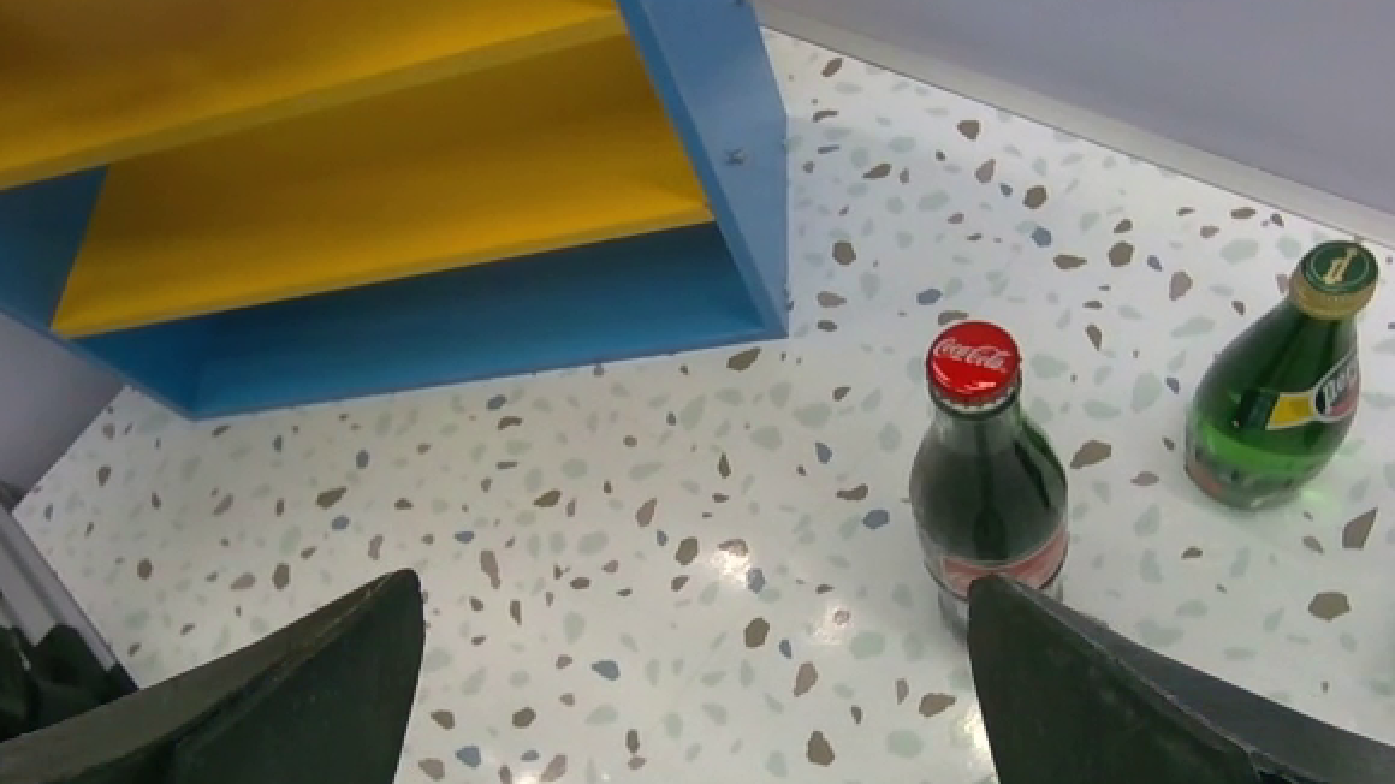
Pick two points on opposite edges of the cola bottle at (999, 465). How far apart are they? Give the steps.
Physical size ≈ 5.7 cm
Edges: (910, 496), (1052, 448)
Size in pixels = √((1052 - 910)² + (496 - 448)²) = 150 px
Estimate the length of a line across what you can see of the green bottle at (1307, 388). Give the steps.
Physical size ≈ 6.6 cm
Edges: (1242, 334), (1351, 425)
Size in pixels = √((1351 - 1242)² + (425 - 334)²) = 142 px
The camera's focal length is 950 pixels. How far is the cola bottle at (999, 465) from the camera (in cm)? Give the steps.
Distance from the camera = focal length × physical size / size in pixels = 950 × 5.7 / 150 = 36.1 cm
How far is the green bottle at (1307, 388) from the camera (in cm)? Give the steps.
Distance from the camera = focal length × physical size / size in pixels = 950 × 6.6 / 142 = 44.2 cm
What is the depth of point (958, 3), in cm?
63.9
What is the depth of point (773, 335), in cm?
63.9
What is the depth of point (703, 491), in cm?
61.5
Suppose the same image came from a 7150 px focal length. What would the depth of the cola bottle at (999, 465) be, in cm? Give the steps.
Distance from the camera = focal length × physical size / size in pixels = 7150 × 5.7 / 150 = 271.7 cm
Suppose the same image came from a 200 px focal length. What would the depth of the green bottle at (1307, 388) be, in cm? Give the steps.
Distance from the camera = focal length × physical size / size in pixels = 200 × 6.6 / 142 = 9.3 cm
